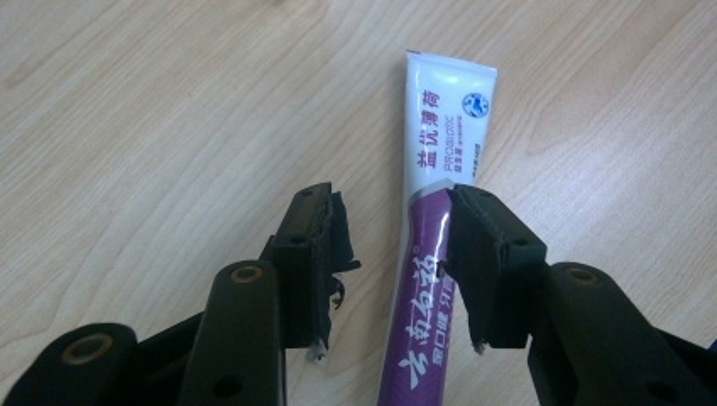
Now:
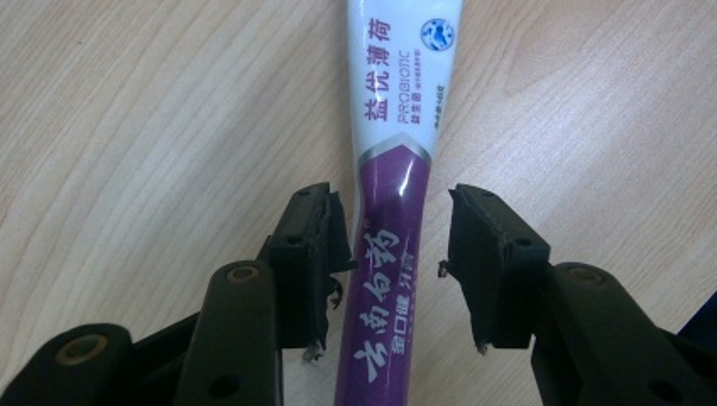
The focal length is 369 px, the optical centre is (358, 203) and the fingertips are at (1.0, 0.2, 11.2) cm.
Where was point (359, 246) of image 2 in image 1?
[406, 268]
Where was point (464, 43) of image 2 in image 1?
[494, 113]
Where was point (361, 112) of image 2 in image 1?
[414, 160]
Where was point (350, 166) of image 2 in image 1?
[400, 204]
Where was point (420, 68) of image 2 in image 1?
[461, 129]
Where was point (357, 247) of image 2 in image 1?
[404, 269]
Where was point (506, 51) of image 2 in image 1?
[528, 121]
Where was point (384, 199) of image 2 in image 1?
[430, 231]
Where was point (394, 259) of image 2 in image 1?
[438, 280]
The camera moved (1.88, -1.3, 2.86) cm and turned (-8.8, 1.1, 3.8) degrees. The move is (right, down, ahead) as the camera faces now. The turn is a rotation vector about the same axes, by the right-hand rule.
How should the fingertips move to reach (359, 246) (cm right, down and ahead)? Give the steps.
Match in image 1: (406, 268)
Lens distortion: small
Without the rotation = (406, 268) rotated by (8.8, -1.1, -3.8) degrees = (400, 208)
Disparity in x = 400 - 359 = 41 px
Pixels from centre = 400 - 358 = 42 px
Depth = (focal length × move right - pixels from centre × move ahead) / disparity = (369 × 1.88 - 42 × 2.86) / 41 = (693.72 - 120.12) / 41 = 573.6 / 41 = 14.0 cm
Right of the camera = (x - centre x) × depth / focal length = (359 - 358) × 14.0 / 369 = 0.0 cm
Down from the camera = (y - centre y) × depth / focal length = (246 - 203) × 14.0 / 369 = 1.6 cm
From the fingertips = (right, down, depth) - fingertips = (0.0, 1.6, 14.0) - (1.0, 0.2, 11.2) = (-1.0, 1.4, 2.8) cm
Would the fingertips close on that exact spot? no
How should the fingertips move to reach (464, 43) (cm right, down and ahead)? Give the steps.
Match in image 1: (494, 113)
Lens distortion: small
Without the rotation = (494, 113) rotated by (8.8, -1.1, -3.8) degrees = (485, 42)
Disparity in x = 485 - 464 = 21 px
Pixels from centre = 485 - 358 = 127 px
Depth = (focal length × move right - pixels from centre × move ahead) / disparity = (369 × 1.88 - 127 × 2.86) / 21 = (693.72 - 363.22) / 21 = 330.5 / 21 = 15.7 cm
Right of the camera = (x - centre x) × depth / focal length = (464 - 358) × 15.7 / 369 = 4.5 cm
Down from the camera = (y - centre y) × depth / focal length = (43 - 203) × 15.7 / 369 = -6.8 cm
From the fingertips = (right, down, depth) - fingertips = (4.5, -6.8, 15.7) - (1.0, 0.2, 11.2) = (3.5, -7.0, 4.5) cm
Would the fingertips close on that exact spot? no
